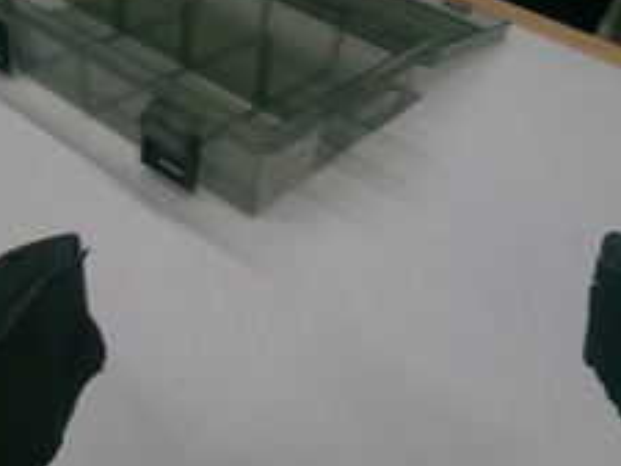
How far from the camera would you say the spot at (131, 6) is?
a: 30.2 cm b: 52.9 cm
a
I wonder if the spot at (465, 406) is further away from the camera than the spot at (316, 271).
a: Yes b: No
b
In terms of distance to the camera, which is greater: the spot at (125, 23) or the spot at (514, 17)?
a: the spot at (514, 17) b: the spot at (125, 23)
a
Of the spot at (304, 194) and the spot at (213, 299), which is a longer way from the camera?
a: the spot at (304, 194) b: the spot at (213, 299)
a
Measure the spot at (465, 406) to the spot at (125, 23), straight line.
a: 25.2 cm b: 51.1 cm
a
